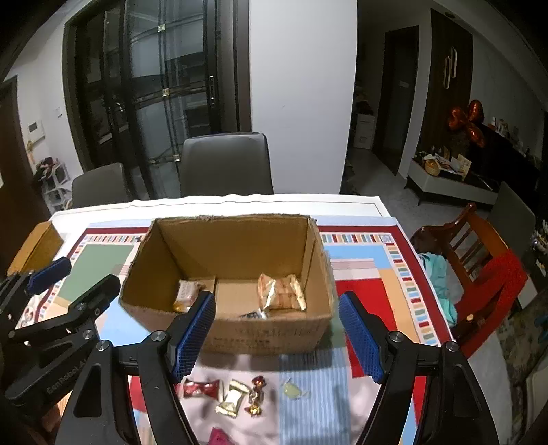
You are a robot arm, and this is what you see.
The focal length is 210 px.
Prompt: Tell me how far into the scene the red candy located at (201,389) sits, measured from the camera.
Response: 8.6 in

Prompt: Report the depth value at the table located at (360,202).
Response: 22.9 in

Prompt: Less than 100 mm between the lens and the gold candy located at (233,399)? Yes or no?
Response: No

